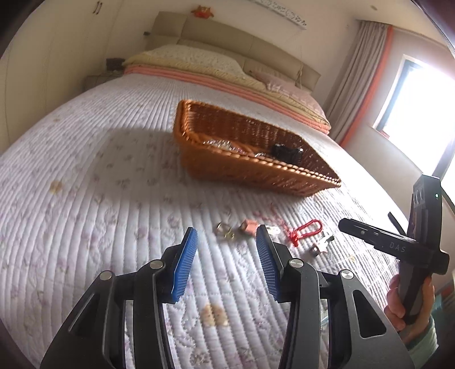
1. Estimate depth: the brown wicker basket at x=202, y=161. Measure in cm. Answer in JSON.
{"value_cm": 19.1}
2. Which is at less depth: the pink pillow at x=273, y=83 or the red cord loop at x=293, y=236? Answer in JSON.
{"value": "red cord loop"}
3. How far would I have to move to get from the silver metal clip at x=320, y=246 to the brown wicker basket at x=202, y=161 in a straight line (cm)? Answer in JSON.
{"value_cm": 18.0}
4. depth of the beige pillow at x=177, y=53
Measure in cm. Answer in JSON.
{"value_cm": 87.1}
